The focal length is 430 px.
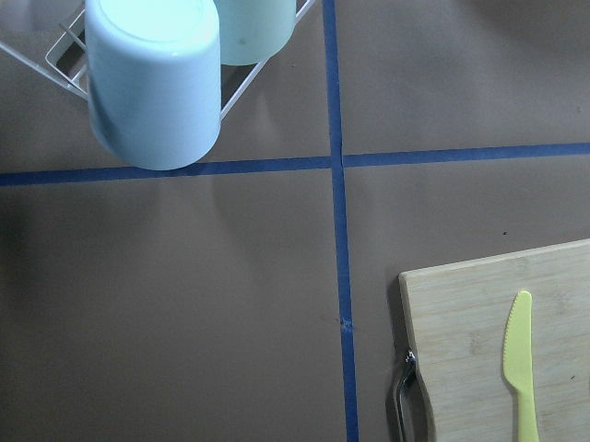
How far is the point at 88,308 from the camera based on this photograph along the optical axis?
33.8 cm

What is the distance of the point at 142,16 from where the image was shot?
0.606ft

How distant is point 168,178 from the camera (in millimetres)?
342

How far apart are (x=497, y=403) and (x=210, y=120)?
31.0 cm

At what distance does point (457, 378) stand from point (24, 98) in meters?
0.408

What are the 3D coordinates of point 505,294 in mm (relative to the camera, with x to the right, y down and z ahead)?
(168, 57, 343)

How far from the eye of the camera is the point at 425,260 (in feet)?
1.155

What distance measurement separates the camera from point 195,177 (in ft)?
1.125

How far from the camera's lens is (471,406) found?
1.127 feet

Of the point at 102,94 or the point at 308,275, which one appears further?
the point at 308,275

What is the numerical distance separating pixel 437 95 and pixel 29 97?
1.067 ft

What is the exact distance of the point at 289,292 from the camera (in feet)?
1.140

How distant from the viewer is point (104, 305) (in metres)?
0.339

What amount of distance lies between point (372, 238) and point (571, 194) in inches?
6.73

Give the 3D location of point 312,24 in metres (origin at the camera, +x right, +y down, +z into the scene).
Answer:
(0.013, -0.161, 0.345)

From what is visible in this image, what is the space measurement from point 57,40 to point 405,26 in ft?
0.908

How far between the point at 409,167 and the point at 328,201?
0.072 metres

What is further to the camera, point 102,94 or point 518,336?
point 518,336

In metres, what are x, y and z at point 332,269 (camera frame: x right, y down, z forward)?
(0.030, 0.037, 0.349)

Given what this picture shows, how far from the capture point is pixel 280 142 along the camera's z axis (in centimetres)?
34.6

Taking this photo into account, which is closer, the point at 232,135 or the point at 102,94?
the point at 102,94
